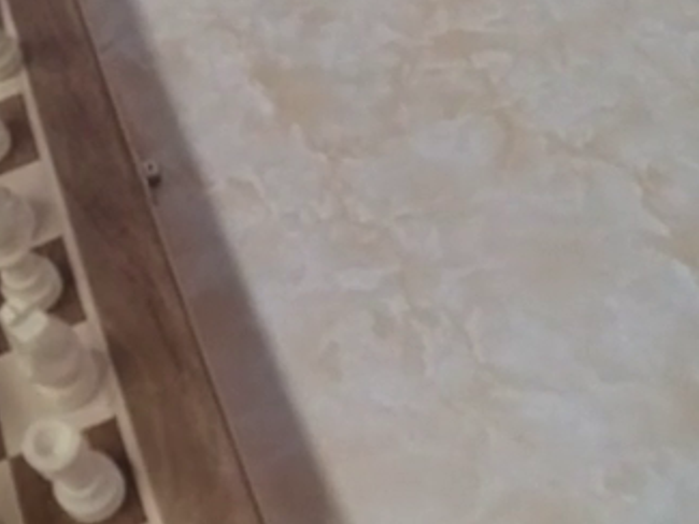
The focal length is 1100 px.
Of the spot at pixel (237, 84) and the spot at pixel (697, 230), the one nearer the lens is the spot at pixel (697, 230).
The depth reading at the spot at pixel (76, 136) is 12.8 inches.
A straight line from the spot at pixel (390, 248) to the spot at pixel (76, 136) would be 4.0 inches long.
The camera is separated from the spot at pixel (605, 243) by 12.2 inches.
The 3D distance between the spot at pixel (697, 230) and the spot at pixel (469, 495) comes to 4.0 inches.
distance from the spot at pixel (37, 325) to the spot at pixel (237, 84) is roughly 5.5 inches
